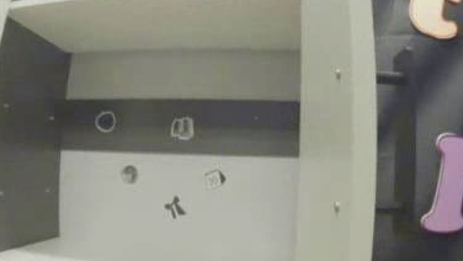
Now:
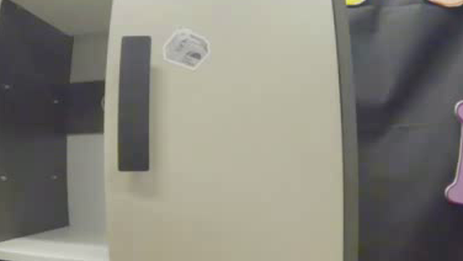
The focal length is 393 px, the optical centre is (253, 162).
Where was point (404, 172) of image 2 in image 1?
[383, 200]
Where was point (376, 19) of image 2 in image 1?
hidden
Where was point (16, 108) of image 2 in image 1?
[14, 125]
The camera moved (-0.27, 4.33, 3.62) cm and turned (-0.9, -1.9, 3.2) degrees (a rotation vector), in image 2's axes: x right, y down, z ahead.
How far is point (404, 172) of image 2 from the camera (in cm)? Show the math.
In image 1: (383, 200)
Lens distortion: too large to triangulate
Depth ≈ 92.5 cm
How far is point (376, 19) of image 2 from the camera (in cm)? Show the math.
In image 1: hidden, so can't triangulate
Depth ≈ 92.6 cm
